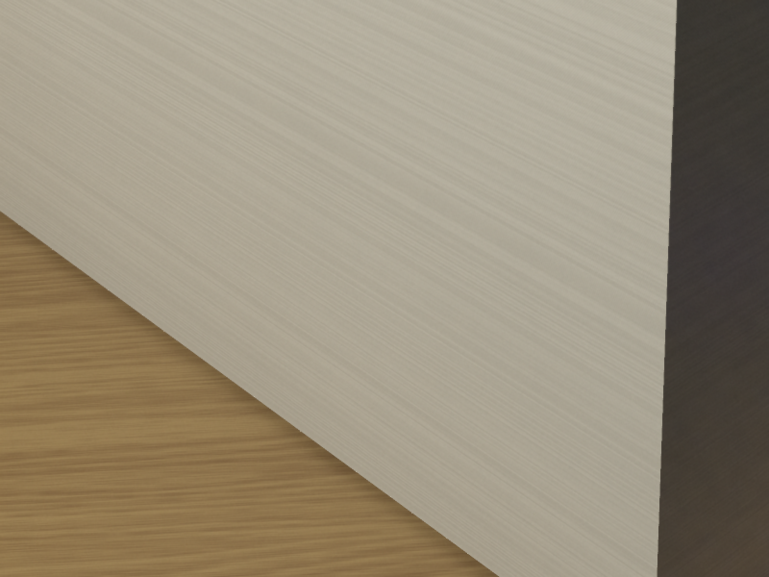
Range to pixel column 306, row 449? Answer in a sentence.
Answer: The camera sees pixel column 306, row 449 at a depth of 0.446 m.
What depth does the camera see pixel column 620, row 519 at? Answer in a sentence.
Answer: From the viewpoint of this photo, pixel column 620, row 519 is 0.356 m away.
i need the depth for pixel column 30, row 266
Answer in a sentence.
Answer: The depth at pixel column 30, row 266 is 0.519 m.
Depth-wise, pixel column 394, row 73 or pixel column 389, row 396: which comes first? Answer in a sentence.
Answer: For pixel column 394, row 73 versus pixel column 389, row 396, closer to the camera is pixel column 394, row 73.
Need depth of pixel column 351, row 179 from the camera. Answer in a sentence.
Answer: Pixel column 351, row 179 lies at roughly 0.379 m from the camera.
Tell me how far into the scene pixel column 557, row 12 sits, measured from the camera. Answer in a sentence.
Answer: From where the picture was taken, pixel column 557, row 12 is about 0.306 m away.
